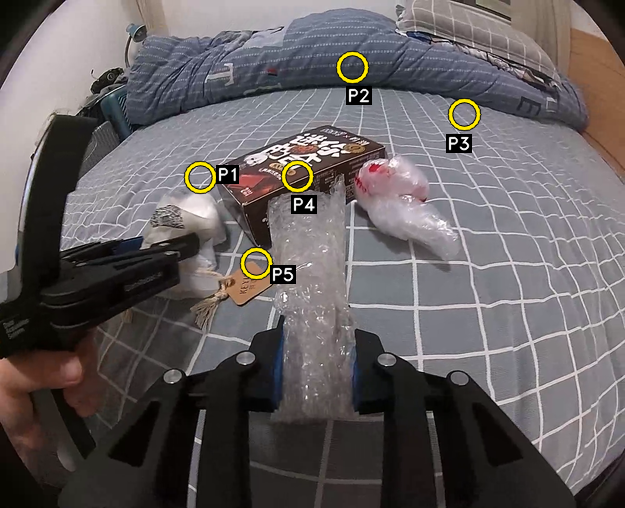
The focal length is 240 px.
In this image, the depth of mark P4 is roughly 180 millimeters.
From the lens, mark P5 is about 191 millimeters away.
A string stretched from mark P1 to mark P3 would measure 612 millimeters.
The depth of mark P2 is 556 millimeters.
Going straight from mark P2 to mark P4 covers 639 millimeters.
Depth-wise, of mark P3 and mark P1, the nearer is mark P1.
